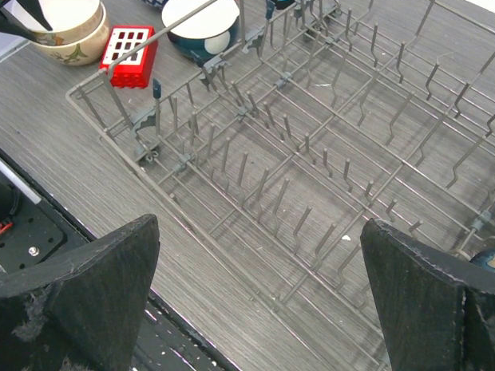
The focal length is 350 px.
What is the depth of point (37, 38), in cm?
45.5
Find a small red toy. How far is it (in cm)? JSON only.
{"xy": [128, 35], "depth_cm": 52.7}
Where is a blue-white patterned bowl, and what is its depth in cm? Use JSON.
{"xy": [203, 36], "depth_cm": 48.7}
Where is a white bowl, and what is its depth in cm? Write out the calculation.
Position in the image: (79, 53)
Edge pixels: (52, 58), (109, 26)
Apparent size = sqrt((109 - 52)**2 + (58 - 26)**2) = 65 px
Actual size ~ 9.4 cm
Depth = focal length * actual size / apparent size = 350 * 9.4 / 65 = 50.6 cm
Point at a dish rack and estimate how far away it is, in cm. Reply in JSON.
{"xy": [326, 131], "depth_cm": 49.2}
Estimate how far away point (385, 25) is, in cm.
58.5
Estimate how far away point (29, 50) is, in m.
0.556
